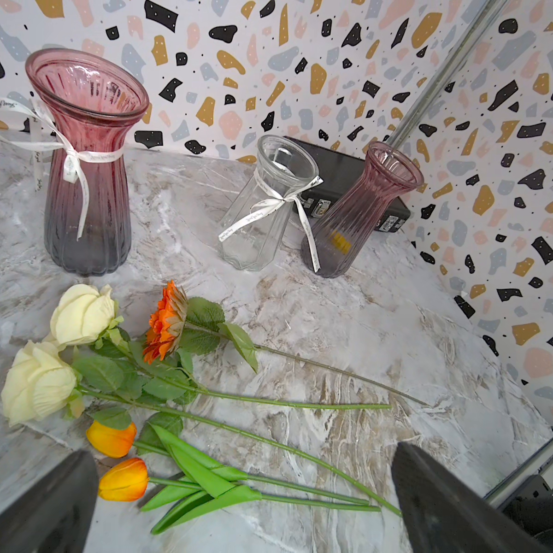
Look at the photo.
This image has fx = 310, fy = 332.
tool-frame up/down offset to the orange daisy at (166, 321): 9.4 cm down
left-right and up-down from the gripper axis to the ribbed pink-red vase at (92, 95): 14.5 cm left, 10.8 cm up
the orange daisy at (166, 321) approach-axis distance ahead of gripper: 22.2 cm
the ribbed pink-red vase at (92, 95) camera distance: 29.4 cm
